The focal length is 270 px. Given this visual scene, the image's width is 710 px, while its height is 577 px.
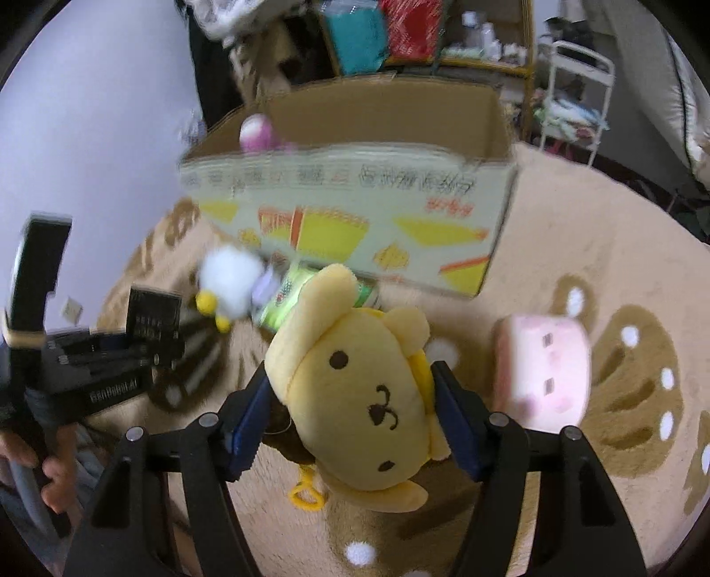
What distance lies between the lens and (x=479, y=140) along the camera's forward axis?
198 millimetres

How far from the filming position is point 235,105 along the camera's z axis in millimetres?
760

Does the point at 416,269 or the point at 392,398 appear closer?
the point at 392,398

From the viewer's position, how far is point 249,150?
16.5 cm

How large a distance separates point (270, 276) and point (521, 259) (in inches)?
7.87

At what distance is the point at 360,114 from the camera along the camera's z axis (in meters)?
0.221

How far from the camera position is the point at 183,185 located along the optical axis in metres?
0.172

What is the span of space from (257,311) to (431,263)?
0.123 metres

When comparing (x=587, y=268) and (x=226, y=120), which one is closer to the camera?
(x=587, y=268)

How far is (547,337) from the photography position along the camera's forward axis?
12.7 centimetres

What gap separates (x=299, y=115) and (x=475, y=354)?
0.276m

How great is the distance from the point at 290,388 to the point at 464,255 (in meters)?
0.114

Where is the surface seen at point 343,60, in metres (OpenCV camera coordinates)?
(-0.036, -0.795, 0.677)

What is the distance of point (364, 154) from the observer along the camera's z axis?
4.28 inches

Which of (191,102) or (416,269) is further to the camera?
(191,102)

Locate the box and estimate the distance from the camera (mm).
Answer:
(355, 213), 146 mm

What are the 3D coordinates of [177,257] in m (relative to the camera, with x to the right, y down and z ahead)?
(-0.221, -0.047, 0.291)

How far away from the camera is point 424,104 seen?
0.624 ft

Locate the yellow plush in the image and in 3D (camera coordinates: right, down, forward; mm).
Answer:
(360, 391), at (2, 33, 89)
